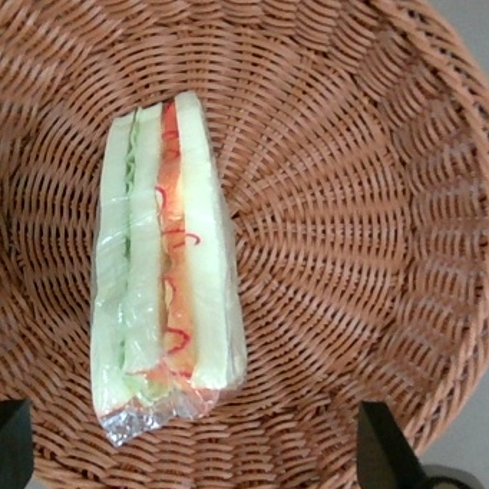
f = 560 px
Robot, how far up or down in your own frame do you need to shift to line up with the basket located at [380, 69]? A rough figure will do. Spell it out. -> one hundred twelve millimetres up
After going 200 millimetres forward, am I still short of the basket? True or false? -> false
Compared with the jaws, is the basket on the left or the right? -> right
